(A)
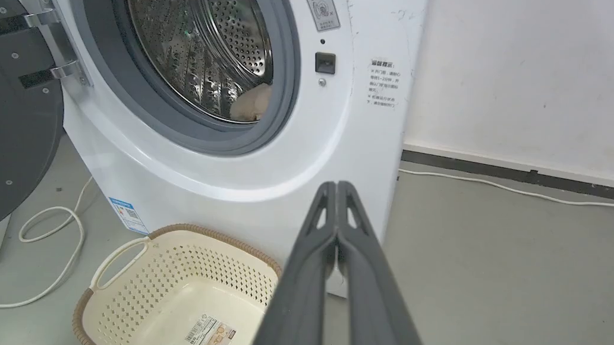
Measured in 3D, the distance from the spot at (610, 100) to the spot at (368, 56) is 76 cm.
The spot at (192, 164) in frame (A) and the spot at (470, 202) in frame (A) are 72 cm apart.
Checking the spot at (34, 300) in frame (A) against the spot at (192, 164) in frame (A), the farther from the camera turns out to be the spot at (34, 300) in frame (A).
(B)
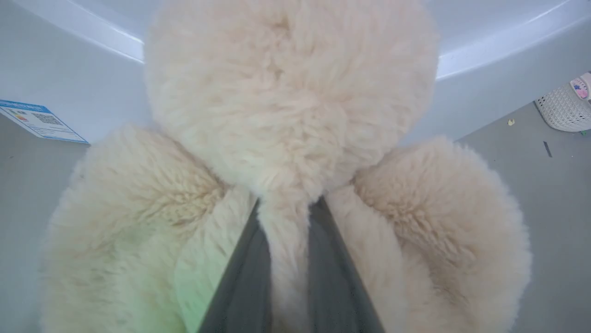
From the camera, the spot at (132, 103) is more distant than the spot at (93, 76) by 4 cm.
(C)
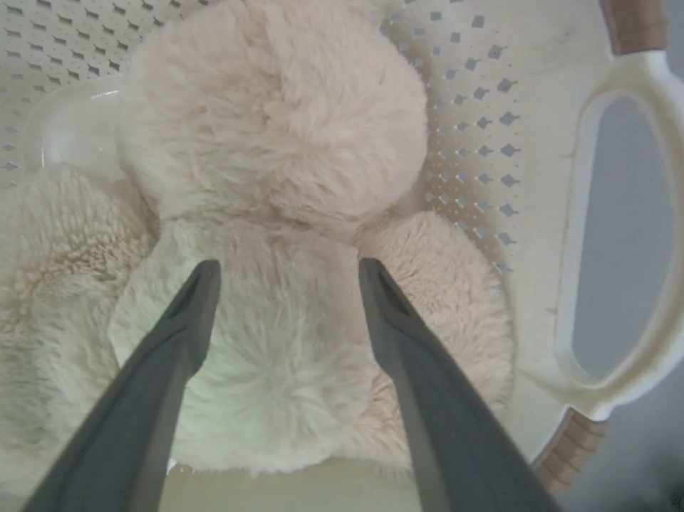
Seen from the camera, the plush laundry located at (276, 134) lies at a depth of 13 cm.
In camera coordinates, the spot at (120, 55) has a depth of 18 cm.
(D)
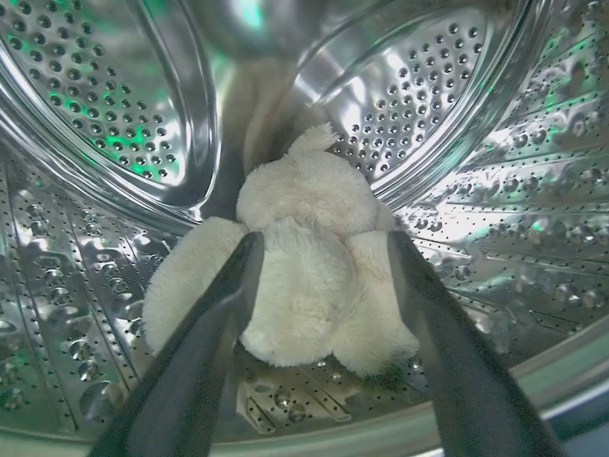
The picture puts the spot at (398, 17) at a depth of 30 cm.
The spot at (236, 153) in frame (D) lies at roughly 34 cm from the camera.
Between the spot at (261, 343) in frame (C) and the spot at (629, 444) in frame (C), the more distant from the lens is the spot at (629, 444) in frame (C).
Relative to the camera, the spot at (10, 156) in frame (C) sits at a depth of 17 cm.
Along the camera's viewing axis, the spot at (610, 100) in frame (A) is 63 cm out.
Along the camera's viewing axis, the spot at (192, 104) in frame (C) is 12 cm out.
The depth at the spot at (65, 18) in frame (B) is 16 cm.
